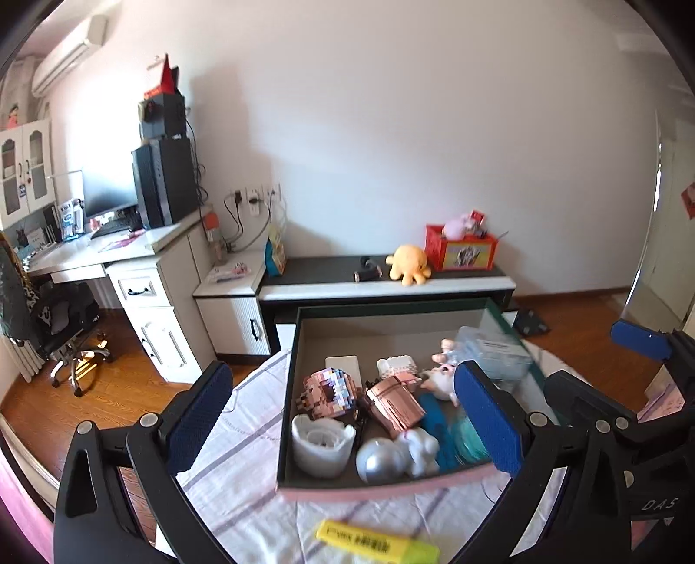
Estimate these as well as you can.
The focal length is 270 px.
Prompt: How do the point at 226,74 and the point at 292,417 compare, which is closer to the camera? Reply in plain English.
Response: Of the point at 292,417 and the point at 226,74, the one nearer the lens is the point at 292,417.

